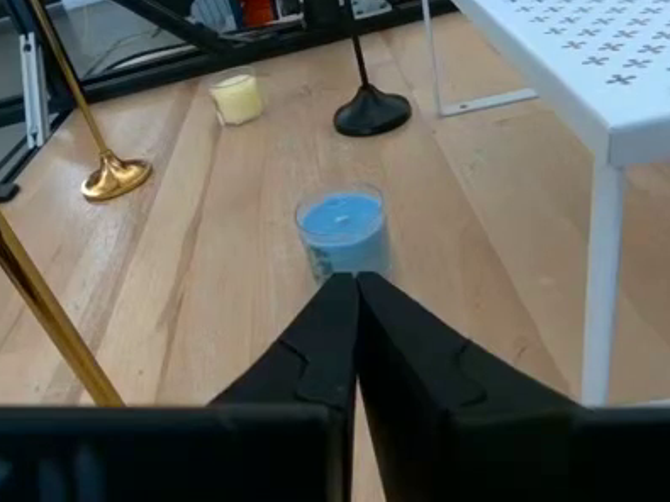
[request] Would denying that the blue candle located at (x=340, y=219) is to the left of the yellow candle located at (x=234, y=94) be a mistake?
[reply] no
[request] Does the yellow candle located at (x=234, y=94) fail to be farther from the camera than the blue candle located at (x=340, y=219)?
[reply] no
[request] To move the yellow candle located at (x=234, y=94) onto the spot of the blue candle located at (x=340, y=219) by the shortest path, which way does it go in the image, right or left?
[reply] right
[request] If this image were a map with north pointing up, which of the blue candle located at (x=340, y=219) or the yellow candle located at (x=234, y=94) would lie further north?
[reply] the yellow candle
